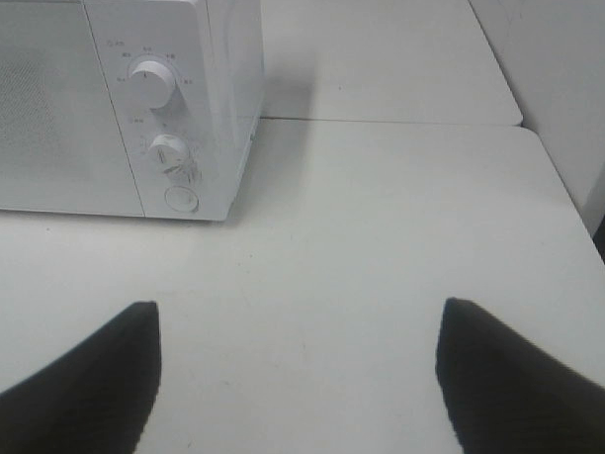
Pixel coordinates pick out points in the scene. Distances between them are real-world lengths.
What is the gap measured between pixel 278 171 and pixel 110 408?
1.814 feet

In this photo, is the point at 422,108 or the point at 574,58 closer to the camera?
the point at 574,58

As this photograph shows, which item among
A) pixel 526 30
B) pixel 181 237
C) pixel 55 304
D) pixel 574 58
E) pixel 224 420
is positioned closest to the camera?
pixel 224 420

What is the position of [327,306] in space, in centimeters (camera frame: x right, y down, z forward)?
(2.4, 7.6, 48.0)

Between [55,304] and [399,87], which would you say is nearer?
[55,304]

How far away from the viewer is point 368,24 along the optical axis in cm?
97.7

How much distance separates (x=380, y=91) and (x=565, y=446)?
75.6cm

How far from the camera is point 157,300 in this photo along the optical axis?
488mm

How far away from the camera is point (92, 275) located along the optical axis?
0.51 meters

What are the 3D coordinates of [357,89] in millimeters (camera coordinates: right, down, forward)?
(88, -221, 787)

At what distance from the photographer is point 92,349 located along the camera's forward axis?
92 millimetres

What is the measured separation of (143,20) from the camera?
1.296 ft

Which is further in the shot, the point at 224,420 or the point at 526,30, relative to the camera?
the point at 526,30

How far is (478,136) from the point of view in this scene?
2.266 ft

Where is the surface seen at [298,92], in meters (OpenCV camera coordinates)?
(-0.007, -0.216, 0.784)

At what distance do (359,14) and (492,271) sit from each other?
70.6 cm

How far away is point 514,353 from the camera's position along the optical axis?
9.2 cm

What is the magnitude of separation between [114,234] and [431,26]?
741 mm

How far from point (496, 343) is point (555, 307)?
43.7 cm

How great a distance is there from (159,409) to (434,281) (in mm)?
282

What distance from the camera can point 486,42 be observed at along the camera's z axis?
904mm

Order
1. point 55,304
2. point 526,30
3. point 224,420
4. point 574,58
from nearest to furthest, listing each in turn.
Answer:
point 224,420, point 55,304, point 574,58, point 526,30

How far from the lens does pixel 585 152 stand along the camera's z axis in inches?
22.41
